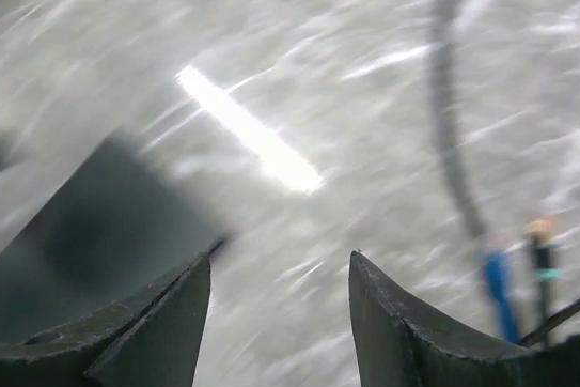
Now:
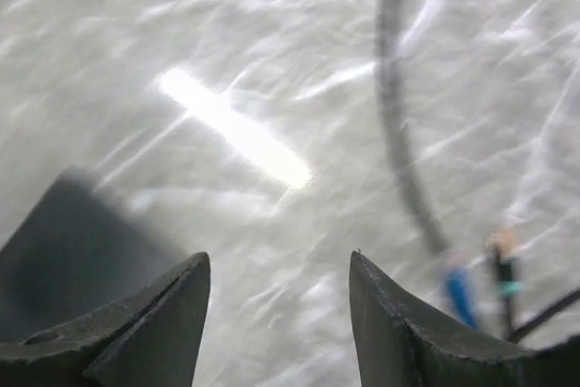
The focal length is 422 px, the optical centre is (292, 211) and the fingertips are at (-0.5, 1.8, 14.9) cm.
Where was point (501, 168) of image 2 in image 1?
[543, 158]
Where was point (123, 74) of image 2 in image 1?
[175, 42]
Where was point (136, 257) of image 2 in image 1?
[173, 222]
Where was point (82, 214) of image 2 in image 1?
[130, 173]
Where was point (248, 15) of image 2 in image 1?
out of view
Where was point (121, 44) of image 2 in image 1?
[175, 13]
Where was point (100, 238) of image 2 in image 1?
[142, 201]
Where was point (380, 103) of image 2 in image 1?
[429, 87]
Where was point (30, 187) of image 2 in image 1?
[77, 146]
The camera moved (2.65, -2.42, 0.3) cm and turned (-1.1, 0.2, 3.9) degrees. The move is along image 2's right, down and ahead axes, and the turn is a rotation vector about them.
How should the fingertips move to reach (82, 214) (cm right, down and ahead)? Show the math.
Same point in image 1: (130, 173)
Lens distortion: small
Without the rotation = (130, 173) rotated by (1.1, -0.2, -3.9) degrees = (126, 176)
Parallax in x = 126 - 82 = 44 px
Pixels from centre = 126 - 292 = -166 px
Depth = (focal length × move right - pixels from centre × move ahead) / parallax = (422 × 2.65 - (-166) × 0.3) / 44 = (1118.3 - (-49.8)) / 44 = 1168.1 / 44 = 26.5 cm
Right of the camera = (x - centre x) × depth / focal length = (82 - 292) × 26.5 / 422 = -13.2 cm
Down from the camera = (y - centre y) × depth / focal length = (214 - 211) × 26.5 / 422 = 0.2 cm
Offset = (right, down, depth) - fingertips = (-13.2, 0.2, 26.5) - (-0.5, 1.8, 14.9) = (-12.7, -1.6, 11.6) cm
Is that point where the fingertips would close? no
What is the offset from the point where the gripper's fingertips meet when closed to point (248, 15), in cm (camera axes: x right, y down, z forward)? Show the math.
Same point in image 1: out of view, so can't triangulate
Depth by eye ≈ 29.0 cm
Right of the camera = (x - centre x) × depth / focal length = (248 - 292) × 29.0 / 422 = -3.0 cm
Down from the camera = (y - centre y) × depth / focal length = (15 - 211) × 29.0 / 422 = -13.5 cm
Offset = (right, down, depth) - fingertips = (-3.0, -13.5, 29.0) - (-0.5, 1.8, 14.9) = (-2.5, -15.3, 14.1) cm
Is that point where the fingertips would close? no
